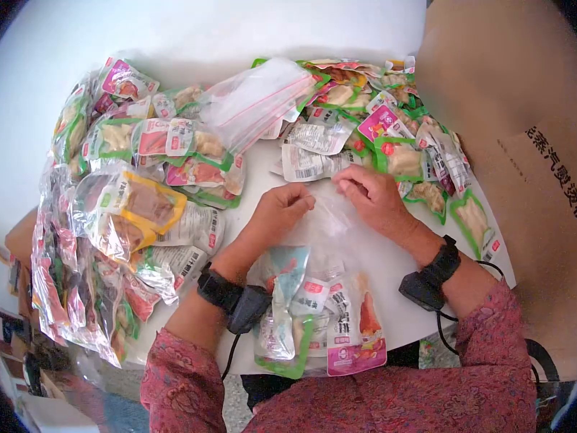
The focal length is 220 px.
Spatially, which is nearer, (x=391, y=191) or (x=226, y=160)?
(x=391, y=191)

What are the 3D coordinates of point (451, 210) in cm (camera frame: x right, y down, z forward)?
(28.3, -1.1, 30.8)

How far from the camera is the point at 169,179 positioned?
1.049 feet

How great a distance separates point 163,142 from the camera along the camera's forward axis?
30.3cm

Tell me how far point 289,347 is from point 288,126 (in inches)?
15.07

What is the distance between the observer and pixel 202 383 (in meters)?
0.203

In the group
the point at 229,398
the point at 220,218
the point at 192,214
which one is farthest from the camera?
the point at 229,398

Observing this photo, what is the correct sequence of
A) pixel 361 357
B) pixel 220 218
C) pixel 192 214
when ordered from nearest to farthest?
1. pixel 361 357
2. pixel 192 214
3. pixel 220 218

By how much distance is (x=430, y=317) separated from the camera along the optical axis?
252mm

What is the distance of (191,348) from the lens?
0.725ft

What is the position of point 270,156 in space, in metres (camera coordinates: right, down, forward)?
(-0.033, -0.109, 0.396)

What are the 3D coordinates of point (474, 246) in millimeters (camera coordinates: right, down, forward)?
(319, 51, 278)

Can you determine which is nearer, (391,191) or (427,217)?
(391,191)

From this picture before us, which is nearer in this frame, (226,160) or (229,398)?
(226,160)

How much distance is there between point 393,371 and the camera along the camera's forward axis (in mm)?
263

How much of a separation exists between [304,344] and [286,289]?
74mm

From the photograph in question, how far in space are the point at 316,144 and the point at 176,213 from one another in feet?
0.851

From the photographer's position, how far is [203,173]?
0.334m

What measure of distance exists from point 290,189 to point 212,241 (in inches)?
5.43

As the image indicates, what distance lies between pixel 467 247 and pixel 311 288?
0.275 m

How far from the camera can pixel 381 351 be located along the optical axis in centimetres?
23.0

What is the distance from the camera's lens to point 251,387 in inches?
15.16

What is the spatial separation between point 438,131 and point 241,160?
1.268ft
